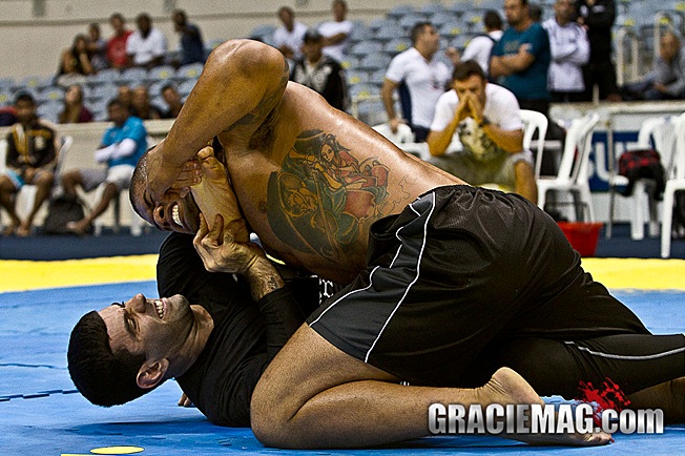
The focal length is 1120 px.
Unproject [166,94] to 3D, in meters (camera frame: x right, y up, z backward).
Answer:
(-2.13, 1.63, -13.54)

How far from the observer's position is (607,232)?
10.4 m

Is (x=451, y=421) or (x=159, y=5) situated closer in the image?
(x=451, y=421)

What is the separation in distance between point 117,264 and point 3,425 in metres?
5.19

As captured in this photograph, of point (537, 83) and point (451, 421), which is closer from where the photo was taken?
point (451, 421)

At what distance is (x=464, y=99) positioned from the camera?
7523 mm

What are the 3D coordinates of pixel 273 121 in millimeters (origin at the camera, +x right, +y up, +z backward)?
(-175, 271, -2838)

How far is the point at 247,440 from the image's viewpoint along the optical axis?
9.09 ft

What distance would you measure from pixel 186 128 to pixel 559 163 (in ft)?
24.3

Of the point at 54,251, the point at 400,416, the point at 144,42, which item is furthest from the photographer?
the point at 144,42

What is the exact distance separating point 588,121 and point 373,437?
7554mm

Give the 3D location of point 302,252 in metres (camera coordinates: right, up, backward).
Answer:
(-0.11, -0.06, -2.93)

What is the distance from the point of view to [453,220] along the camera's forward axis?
8.63ft

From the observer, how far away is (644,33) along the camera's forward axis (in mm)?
12930

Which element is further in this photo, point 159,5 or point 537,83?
point 159,5

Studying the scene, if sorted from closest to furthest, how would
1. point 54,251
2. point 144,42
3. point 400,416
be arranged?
point 400,416
point 54,251
point 144,42

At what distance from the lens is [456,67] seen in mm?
7574

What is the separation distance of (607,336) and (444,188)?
1.88ft

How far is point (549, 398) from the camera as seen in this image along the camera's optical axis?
128 inches

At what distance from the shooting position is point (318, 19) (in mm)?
16219

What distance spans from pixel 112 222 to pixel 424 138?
5518 millimetres

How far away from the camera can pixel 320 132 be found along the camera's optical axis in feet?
9.39

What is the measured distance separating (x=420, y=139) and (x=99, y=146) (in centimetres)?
470
